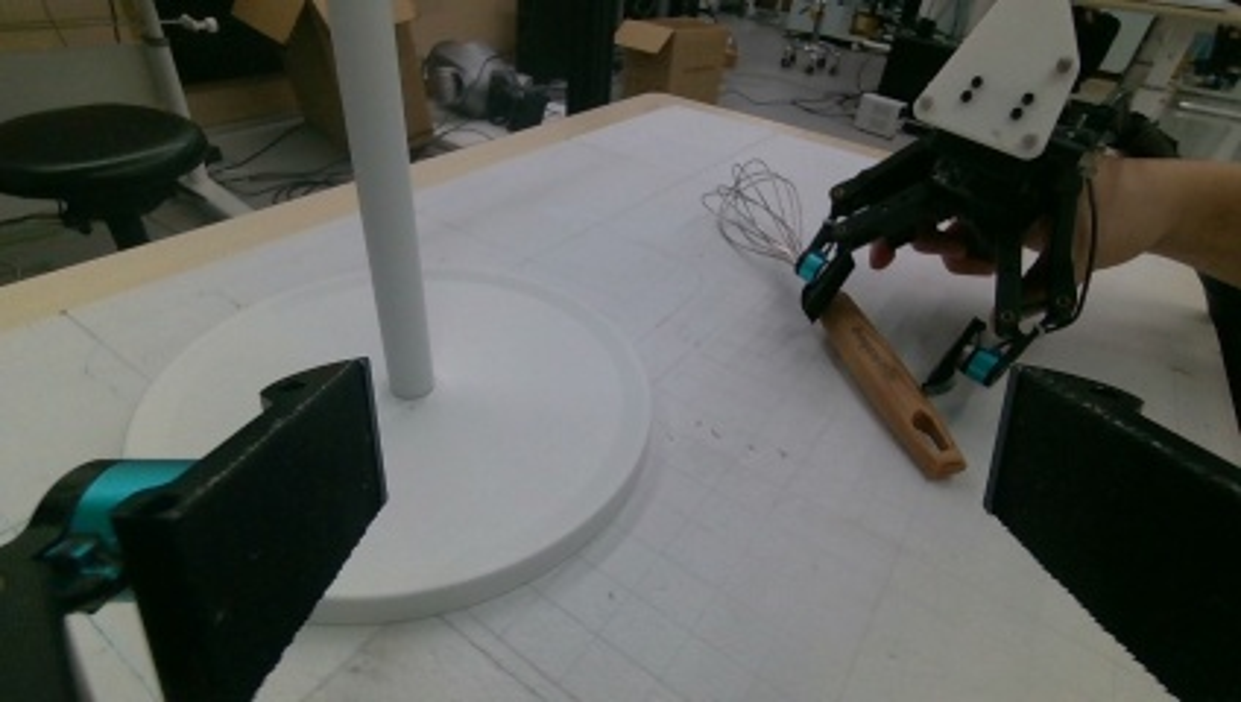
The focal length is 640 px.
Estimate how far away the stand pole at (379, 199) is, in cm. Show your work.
Actual span ≈ 1.8 cm
Edges: (359, 201), (412, 196)
Span in pixels = sqrt((412 - 359)^2 + (201 - 196)^2) = 53 px
Distance from the camera = focal length * actual span / span in pixels = 640 * 1.8 / 53 = 21.7 cm
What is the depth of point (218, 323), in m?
0.322
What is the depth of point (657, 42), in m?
2.408
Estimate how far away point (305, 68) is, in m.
2.098
